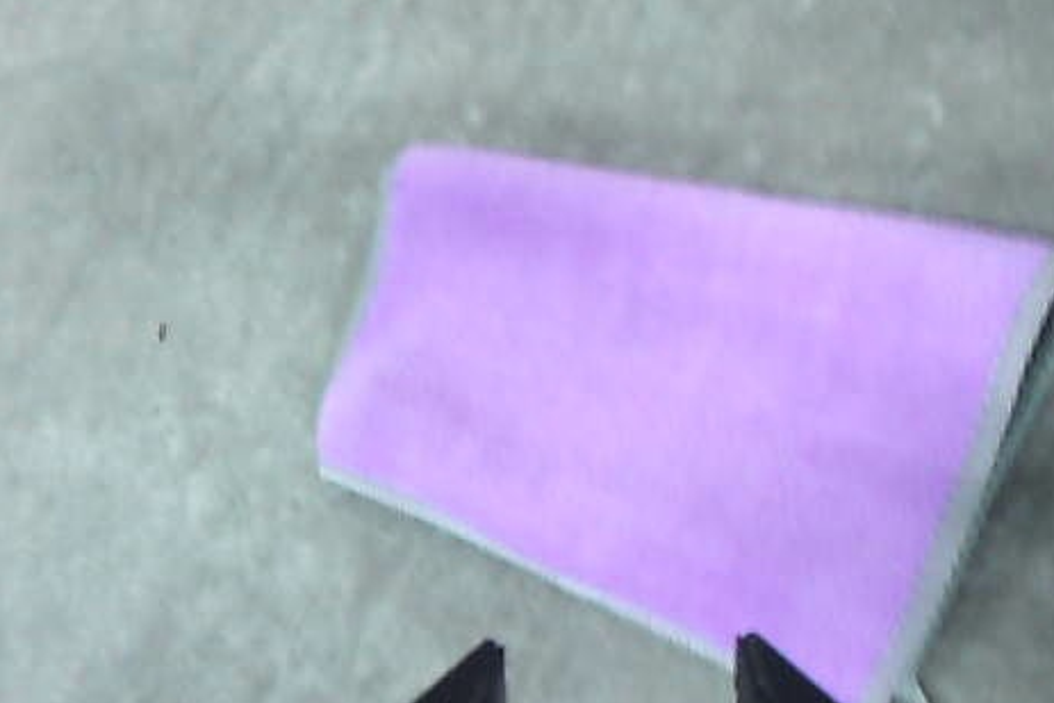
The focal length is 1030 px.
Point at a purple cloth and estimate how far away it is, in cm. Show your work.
Pixel: (720, 408)
Opposite edges: (585, 591), (745, 195)
Apparent size = sqrt((745 - 585)**2 + (591 - 195)**2) = 427 px
Real size ~ 11.8 cm
Depth = focal length * real size / apparent size = 1030 * 11.8 / 427 = 28.5 cm
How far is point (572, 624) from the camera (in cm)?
29.3
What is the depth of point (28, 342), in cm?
52.1
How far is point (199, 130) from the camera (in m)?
0.488
